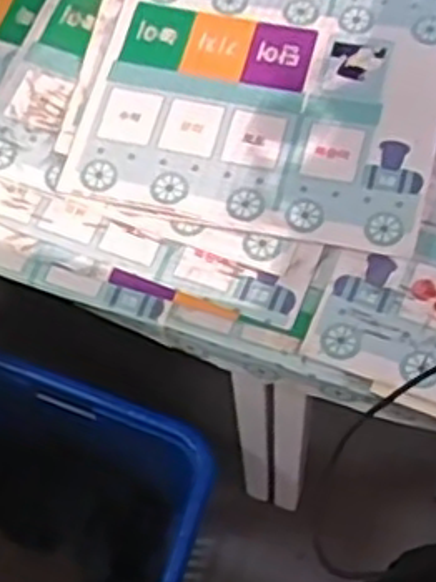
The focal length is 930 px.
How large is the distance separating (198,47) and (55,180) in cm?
24.2

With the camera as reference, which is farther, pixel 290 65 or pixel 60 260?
pixel 290 65

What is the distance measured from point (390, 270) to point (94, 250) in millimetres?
317

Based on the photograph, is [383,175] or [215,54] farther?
[215,54]

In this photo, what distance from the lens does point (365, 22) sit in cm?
114.9

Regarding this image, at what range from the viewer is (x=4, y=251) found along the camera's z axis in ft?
3.39

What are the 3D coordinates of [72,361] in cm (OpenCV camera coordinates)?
(-27.3, 13.5, 175.5)

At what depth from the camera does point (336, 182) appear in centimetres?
104.1

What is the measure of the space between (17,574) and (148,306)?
1.658 feet

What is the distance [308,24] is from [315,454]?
0.75m

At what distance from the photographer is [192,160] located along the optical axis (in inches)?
42.04

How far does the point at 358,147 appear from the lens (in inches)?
41.67

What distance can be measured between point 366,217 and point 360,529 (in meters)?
0.81

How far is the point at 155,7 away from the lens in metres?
1.17

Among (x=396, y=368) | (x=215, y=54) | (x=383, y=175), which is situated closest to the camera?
(x=396, y=368)

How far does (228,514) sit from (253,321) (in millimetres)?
778

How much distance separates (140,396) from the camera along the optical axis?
1.76 metres

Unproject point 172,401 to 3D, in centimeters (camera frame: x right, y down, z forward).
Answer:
(-8.6, 21.0, 174.7)

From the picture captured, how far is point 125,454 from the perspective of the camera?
1.54 m

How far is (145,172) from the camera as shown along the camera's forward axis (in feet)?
3.47

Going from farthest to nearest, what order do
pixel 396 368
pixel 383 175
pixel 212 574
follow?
pixel 212 574
pixel 383 175
pixel 396 368

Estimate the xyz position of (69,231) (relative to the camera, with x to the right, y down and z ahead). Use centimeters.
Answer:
(-16.1, -6.1, 103.1)

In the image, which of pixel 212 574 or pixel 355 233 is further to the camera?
pixel 212 574
